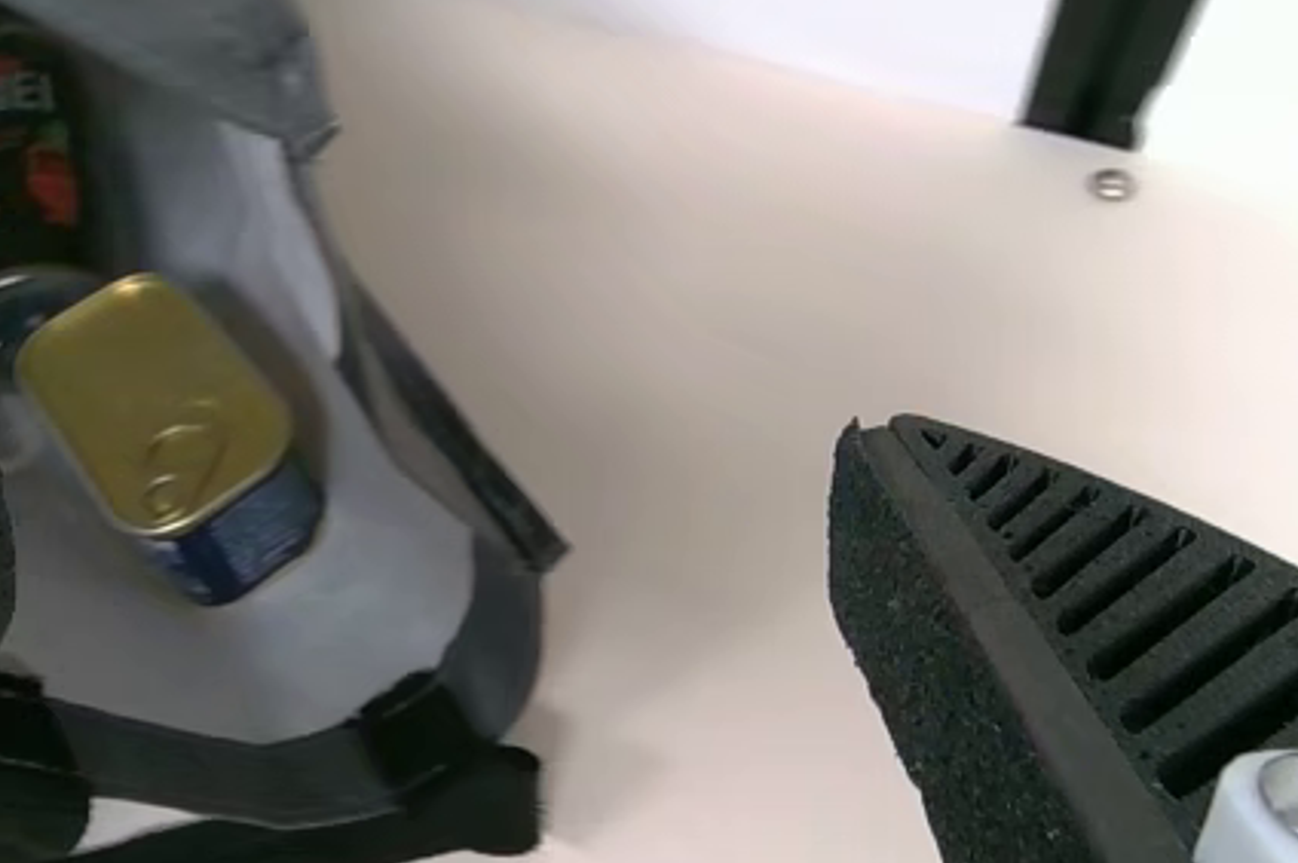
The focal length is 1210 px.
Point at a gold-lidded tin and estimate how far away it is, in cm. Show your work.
Pixel: (169, 423)
Edge pixels: (88, 298), (271, 573)
Span in the image = √((271 − 88)² + (573 − 298)²) = 330 px
Actual span ≈ 10.4 cm
Depth = focal length × actual span ÷ span in the image = 1210 × 10.4 ÷ 330 = 38.1 cm
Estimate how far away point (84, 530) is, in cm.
38.0
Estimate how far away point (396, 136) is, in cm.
46.8
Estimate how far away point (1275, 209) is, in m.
0.40
